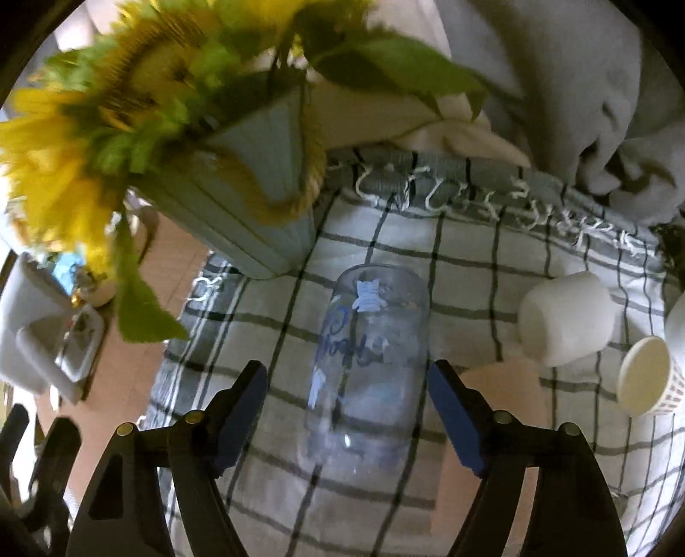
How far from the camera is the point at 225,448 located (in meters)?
0.07

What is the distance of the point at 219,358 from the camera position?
0.21 m

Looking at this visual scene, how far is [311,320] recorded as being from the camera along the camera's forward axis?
0.722 ft

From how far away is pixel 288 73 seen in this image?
0.369 feet

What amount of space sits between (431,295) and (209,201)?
0.597 ft

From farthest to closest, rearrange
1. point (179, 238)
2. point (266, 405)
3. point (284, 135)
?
point (179, 238) → point (266, 405) → point (284, 135)

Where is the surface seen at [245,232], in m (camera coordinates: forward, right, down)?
(0.176, -0.072, -0.044)

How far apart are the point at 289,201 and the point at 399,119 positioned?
0.557 feet

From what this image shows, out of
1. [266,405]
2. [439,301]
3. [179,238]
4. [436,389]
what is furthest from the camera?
[179,238]

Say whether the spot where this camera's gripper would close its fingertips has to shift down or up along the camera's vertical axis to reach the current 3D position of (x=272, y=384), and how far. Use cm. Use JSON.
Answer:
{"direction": "down", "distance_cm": 3.6}

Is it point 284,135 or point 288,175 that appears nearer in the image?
point 284,135

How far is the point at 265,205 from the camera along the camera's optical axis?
0.15 metres

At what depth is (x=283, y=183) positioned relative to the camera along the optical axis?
15.7cm

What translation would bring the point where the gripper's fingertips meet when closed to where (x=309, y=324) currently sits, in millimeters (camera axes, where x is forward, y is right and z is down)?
(89, -32, -10)

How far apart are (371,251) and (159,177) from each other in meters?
0.19

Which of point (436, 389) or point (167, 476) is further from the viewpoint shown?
point (167, 476)

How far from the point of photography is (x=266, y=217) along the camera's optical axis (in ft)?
0.53

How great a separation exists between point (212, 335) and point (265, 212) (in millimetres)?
137

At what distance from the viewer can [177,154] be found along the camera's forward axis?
0.297 ft

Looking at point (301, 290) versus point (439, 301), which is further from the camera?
point (301, 290)

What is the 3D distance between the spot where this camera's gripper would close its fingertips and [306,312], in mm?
103

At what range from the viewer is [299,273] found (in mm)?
247

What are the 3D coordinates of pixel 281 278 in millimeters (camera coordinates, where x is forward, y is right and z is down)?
(246, -61, -14)

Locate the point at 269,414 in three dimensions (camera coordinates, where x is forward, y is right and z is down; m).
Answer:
(0.184, -0.060, 0.094)

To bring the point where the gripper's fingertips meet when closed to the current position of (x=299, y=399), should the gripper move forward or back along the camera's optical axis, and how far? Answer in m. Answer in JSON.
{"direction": "forward", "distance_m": 0.058}

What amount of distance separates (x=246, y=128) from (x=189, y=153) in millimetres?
31

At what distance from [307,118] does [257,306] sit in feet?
0.55
